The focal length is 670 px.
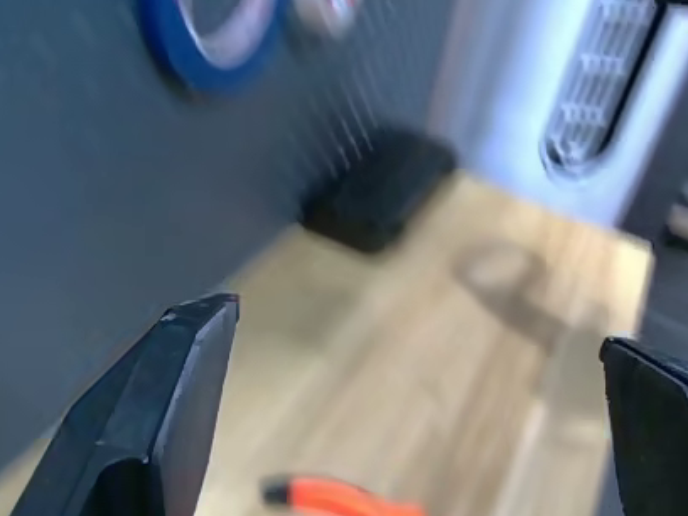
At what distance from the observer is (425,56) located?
0.718m

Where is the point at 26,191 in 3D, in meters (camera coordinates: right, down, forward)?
(-0.136, -0.028, 0.291)

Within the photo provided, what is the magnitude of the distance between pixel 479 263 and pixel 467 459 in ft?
0.743

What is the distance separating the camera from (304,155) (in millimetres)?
526

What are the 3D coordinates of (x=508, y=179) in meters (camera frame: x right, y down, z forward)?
(0.250, -0.119, 1.011)

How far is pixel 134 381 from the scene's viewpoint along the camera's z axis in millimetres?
91

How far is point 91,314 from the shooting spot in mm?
356

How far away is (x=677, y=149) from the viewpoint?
111.9 cm

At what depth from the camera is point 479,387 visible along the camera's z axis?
0.443 meters

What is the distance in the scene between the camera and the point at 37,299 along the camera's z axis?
317 millimetres

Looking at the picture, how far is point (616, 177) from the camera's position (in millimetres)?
1020

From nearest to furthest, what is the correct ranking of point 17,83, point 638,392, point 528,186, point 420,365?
point 638,392
point 17,83
point 420,365
point 528,186

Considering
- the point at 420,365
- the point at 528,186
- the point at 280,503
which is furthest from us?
the point at 528,186

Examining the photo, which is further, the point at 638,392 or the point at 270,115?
the point at 270,115

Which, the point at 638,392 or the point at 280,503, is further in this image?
the point at 280,503

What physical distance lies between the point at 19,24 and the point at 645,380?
0.847 feet

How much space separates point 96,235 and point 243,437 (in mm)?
142

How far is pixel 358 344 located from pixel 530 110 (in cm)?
60.4

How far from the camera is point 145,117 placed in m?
0.344

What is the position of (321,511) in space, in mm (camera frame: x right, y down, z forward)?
(-13, 138, 348)

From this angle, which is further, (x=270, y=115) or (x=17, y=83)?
(x=270, y=115)

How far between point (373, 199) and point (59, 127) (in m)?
0.313

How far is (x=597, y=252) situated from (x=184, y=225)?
1.336 feet
